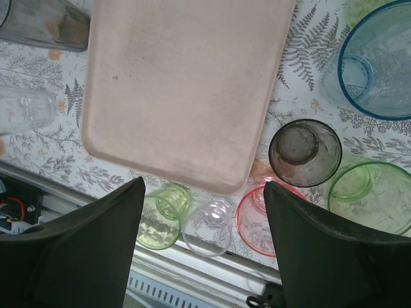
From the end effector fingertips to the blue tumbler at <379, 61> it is 0.29 meters.
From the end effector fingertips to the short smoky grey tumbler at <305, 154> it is 0.23 meters.
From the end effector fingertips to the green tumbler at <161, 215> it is 0.27 meters.
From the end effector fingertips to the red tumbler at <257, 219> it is 0.24 meters.
